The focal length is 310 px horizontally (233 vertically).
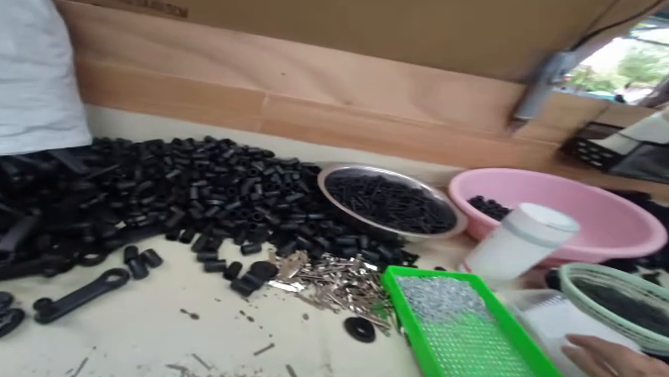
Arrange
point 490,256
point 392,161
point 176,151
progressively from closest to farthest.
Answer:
1. point 490,256
2. point 176,151
3. point 392,161

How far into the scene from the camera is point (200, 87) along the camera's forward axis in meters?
0.56

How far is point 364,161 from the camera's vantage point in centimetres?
73.4

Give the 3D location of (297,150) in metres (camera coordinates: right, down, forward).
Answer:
(-0.085, -0.118, 0.687)

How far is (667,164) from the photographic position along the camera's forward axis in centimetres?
79.7

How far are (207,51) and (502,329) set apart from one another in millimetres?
738

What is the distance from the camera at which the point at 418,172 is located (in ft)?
2.52

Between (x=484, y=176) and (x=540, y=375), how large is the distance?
1.649 ft

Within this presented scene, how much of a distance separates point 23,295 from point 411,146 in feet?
2.34

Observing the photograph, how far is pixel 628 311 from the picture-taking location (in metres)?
0.57

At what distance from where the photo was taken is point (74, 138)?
0.42 meters

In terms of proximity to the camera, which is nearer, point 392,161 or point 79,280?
point 79,280

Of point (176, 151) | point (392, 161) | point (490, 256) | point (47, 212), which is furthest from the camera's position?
point (392, 161)

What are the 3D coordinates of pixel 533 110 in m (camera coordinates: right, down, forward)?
(0.379, -0.203, 0.658)

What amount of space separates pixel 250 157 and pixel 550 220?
49.1 centimetres

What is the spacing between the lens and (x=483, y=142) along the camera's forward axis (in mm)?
728

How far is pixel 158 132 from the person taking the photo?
2.033 feet

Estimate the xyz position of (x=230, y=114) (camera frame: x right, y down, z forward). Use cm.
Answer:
(-21.8, -20.6, 60.5)

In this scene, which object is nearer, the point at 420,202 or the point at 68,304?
the point at 68,304

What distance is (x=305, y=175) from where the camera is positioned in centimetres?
65.8

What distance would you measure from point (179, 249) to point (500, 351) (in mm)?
443

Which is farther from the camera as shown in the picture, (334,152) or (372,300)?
(334,152)

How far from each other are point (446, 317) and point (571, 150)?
1.929 ft
